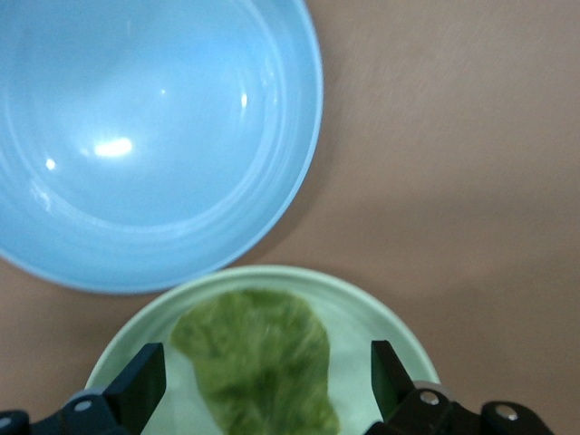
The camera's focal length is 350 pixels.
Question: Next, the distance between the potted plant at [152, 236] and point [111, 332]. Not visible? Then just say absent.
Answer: absent

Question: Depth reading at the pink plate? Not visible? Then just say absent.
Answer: absent

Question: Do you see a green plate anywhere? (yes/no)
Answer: yes

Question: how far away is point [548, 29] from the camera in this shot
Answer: Close to 0.196 m.

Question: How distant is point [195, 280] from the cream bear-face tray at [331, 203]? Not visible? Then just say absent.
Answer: absent

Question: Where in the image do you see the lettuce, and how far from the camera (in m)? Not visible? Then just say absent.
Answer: [259, 359], 0.190 m

